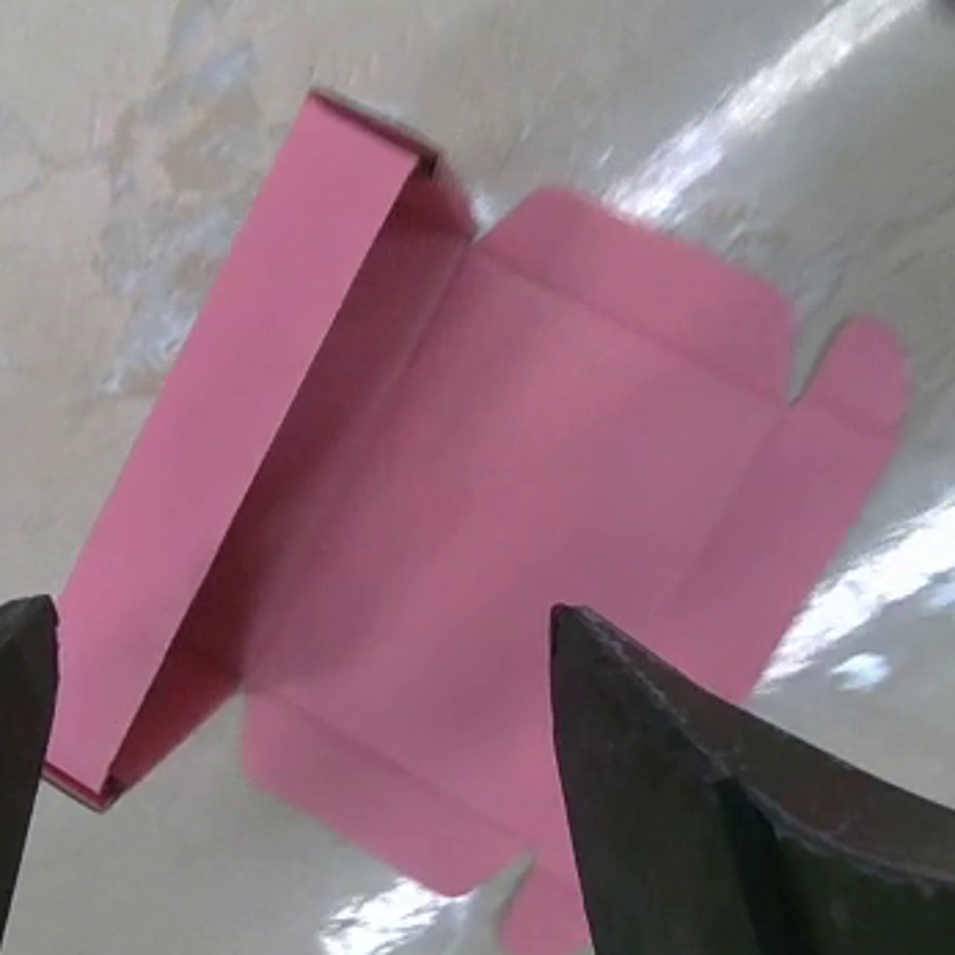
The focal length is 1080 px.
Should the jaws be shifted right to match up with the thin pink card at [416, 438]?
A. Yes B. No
A. Yes

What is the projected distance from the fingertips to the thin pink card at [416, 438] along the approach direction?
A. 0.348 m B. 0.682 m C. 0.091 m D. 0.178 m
C. 0.091 m

